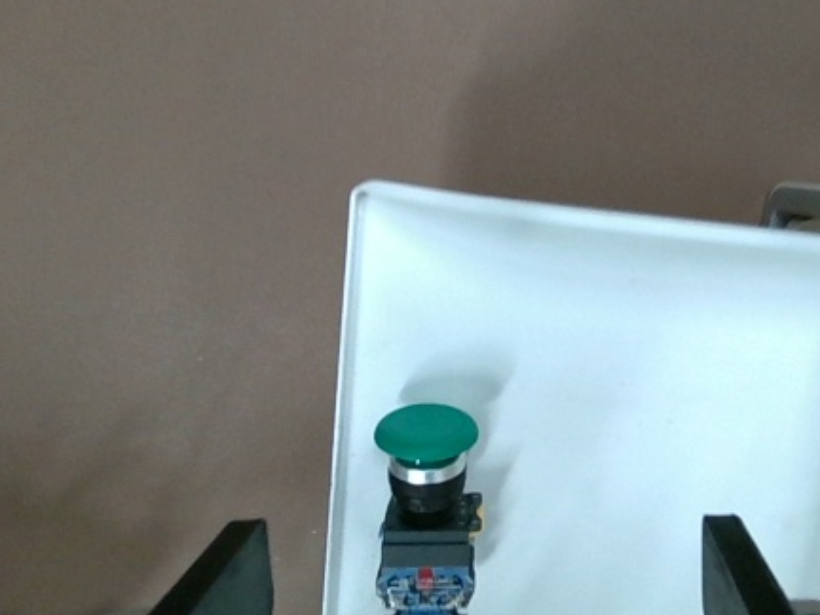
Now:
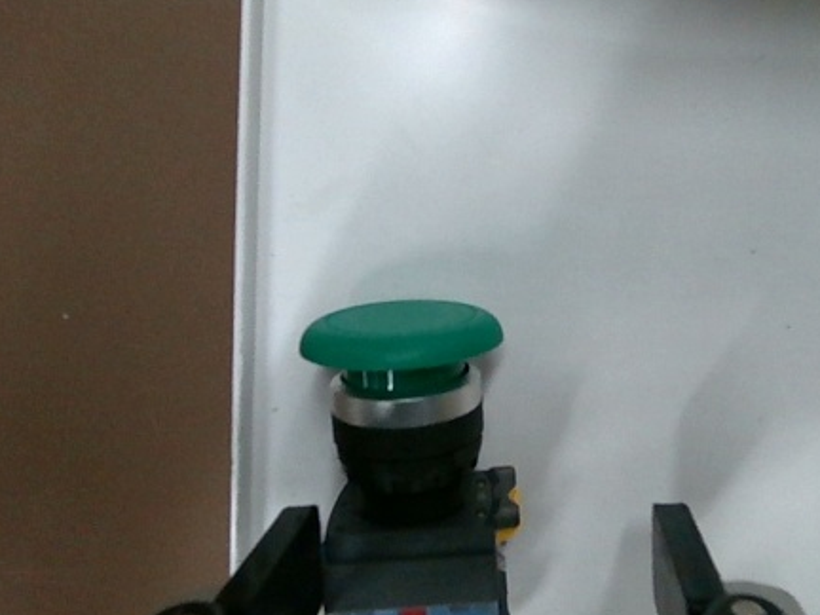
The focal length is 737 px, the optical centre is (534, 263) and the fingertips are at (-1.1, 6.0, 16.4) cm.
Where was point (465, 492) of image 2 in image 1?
[455, 510]
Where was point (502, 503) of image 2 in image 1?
[473, 517]
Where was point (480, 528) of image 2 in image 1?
[461, 531]
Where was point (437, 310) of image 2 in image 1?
[445, 421]
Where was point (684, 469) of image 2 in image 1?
[575, 498]
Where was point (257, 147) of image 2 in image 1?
[349, 315]
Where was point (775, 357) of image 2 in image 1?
[634, 438]
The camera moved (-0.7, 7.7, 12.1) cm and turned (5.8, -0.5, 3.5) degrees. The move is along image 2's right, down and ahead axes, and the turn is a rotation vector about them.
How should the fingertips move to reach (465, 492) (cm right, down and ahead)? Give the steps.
In image 1: (455, 510)
Lens distortion: small
Without the rotation = (455, 510) rotated by (-5.8, 0.5, -3.5) degrees = (477, 600)
Parallax in y = 600 − 492 = 108 px
Pixels from centre = 600 − 263 = 337 px
Depth = (focal length × move down − pixels from centre × move ahead) / parallax = (737 × 7.7 − 337 × 12.1) / 108 = (5674.9 − 4077.7) / 108 = 1597.2 / 108 = 14.8 cm
Right of the camera = (x − centre x) × depth / focal length = (465 − 534) × 14.8 / 737 = -1.4 cm
Down from the camera = (y − centre y) × depth / focal length = (492 − 263) × 14.8 / 737 = 4.6 cm
From the fingertips = (right, down, depth) − fingertips = (-1.4, 4.6, 14.8) − (-1.1, 6.0, 16.4) = (-0.3, -1.4, -1.6) cm
Between the fingers? maybe
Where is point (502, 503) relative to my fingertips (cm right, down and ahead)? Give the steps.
In image 1: (473, 517)
Lens distortion: small
Without the rotation = (473, 517) rotated by (-5.8, 0.5, -3.5) degrees = (496, 607)
Parallax in y = 607 − 503 = 104 px
Pixels from centre = 607 − 263 = 344 px
Depth = (focal length × move down − pixels from centre × move ahead) / parallax = (737 × 7.7 − 344 × 12.1) / 104 = (5674.9 − 4162.4) / 104 = 1512.5 / 104 = 14.5 cm
Right of the camera = (x − centre x) × depth / focal length = (502 − 534) × 14.5 / 737 = -0.6 cm
Down from the camera = (y − centre y) × depth / focal length = (503 − 263) × 14.5 / 737 = 4.7 cm
From the fingertips = (right, down, depth) − fingertips = (-0.6, 4.7, 14.5) − (-1.1, 6.0, 16.4) = (0.5, -1.3, -1.9) cm
Between the fingers? maybe
